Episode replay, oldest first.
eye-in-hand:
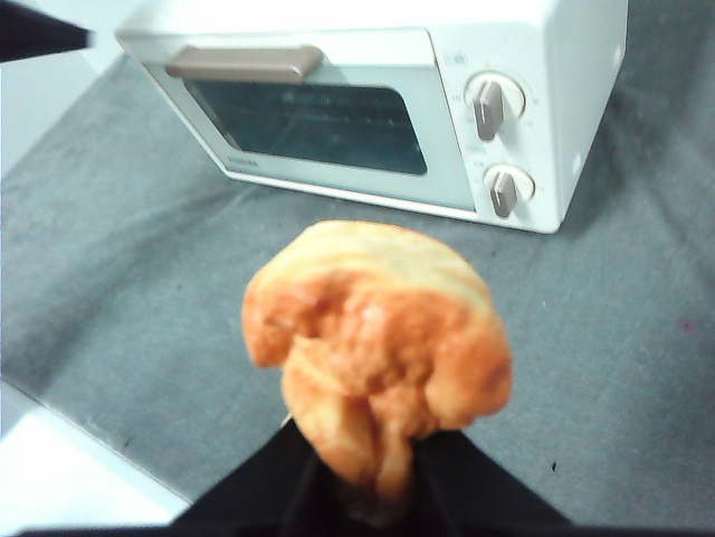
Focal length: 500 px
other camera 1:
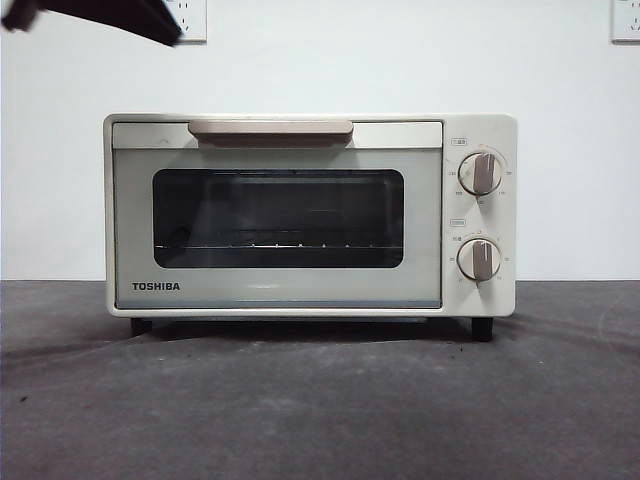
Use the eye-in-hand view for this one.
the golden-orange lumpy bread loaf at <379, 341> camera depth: 79 mm.
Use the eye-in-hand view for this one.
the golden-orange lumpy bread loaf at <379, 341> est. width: 43 mm.
